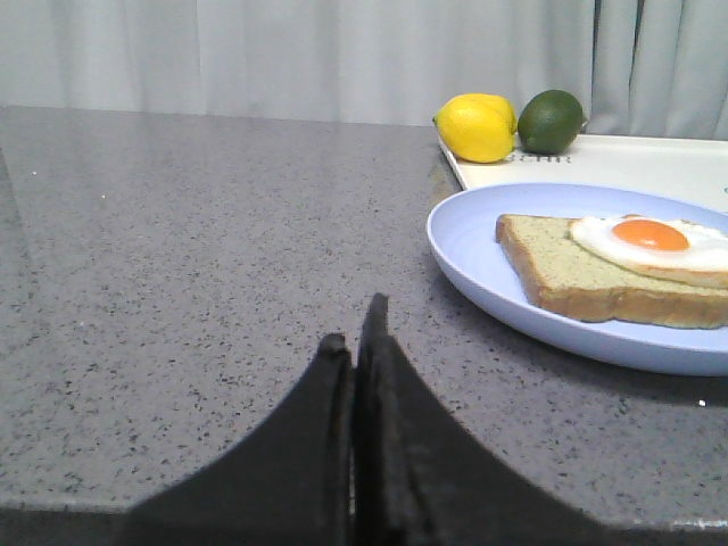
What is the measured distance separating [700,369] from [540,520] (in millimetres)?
218

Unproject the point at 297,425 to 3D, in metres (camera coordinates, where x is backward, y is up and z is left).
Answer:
(-0.081, -0.026, 0.010)

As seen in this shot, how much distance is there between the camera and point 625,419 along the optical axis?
0.23m

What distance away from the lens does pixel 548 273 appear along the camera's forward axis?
1.004ft

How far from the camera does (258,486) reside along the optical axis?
0.208 feet

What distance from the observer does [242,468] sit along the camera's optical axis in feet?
0.22

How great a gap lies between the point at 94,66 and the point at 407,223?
1.785ft

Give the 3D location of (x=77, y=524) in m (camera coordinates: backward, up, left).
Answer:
(-0.184, -0.091, 0.094)

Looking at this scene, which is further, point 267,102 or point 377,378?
point 267,102

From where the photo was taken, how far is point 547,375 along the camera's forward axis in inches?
10.26

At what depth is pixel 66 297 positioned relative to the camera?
0.31 meters

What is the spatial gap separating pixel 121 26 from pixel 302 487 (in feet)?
2.58

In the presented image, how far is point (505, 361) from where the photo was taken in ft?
0.89

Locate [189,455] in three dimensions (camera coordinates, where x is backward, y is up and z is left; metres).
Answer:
(-0.207, -0.077, 0.065)

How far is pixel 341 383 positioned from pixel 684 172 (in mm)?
608

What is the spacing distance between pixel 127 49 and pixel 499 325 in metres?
0.65

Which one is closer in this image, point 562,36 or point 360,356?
point 360,356

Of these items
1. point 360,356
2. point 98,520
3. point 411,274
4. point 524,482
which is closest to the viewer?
point 524,482

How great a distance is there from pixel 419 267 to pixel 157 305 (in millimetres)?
159

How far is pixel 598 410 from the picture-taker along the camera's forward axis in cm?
24.0

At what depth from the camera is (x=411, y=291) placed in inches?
12.97

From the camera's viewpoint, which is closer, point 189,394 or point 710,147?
point 189,394

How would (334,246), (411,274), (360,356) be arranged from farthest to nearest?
(334,246) > (411,274) > (360,356)
